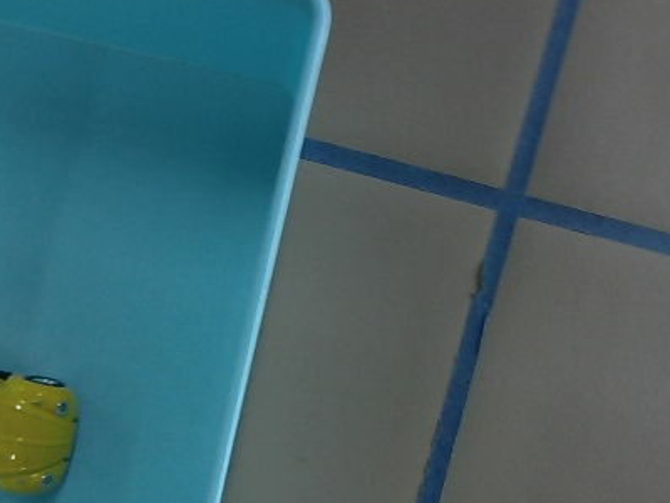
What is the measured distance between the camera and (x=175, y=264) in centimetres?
35.2

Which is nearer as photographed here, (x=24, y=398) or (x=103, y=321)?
(x=24, y=398)

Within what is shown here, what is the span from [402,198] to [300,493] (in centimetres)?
14.4

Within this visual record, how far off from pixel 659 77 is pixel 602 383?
144 millimetres

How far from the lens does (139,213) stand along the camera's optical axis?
1.157 feet

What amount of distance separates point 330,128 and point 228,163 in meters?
0.05

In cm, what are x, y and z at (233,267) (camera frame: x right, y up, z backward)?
(-4.6, -0.7, -35.3)

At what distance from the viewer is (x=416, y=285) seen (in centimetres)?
35.8

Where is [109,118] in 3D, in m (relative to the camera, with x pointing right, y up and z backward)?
(-0.101, 0.060, -0.354)

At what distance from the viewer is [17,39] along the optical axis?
0.36 metres

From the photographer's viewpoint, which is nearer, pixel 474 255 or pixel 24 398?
pixel 24 398

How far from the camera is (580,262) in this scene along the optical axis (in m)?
0.36

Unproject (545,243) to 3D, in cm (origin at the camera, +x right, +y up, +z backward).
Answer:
(9.8, 0.3, -36.1)

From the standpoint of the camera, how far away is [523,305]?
359 millimetres

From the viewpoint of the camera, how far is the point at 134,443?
13.69 inches

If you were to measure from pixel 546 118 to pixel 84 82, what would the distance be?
211mm

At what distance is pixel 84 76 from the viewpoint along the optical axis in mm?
355

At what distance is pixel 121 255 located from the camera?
0.35 m

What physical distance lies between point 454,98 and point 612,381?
15.1 centimetres

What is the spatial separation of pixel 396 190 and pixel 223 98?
8.8cm

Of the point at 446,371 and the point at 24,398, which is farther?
the point at 446,371
